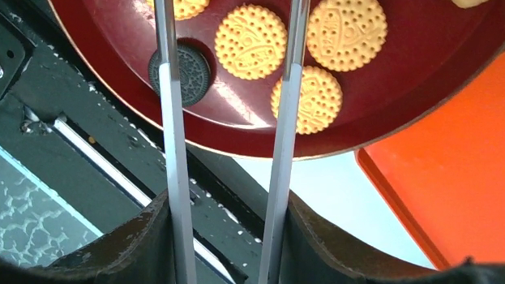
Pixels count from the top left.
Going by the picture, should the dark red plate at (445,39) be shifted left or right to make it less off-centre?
Left

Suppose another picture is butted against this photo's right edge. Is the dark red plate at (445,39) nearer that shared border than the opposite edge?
Yes

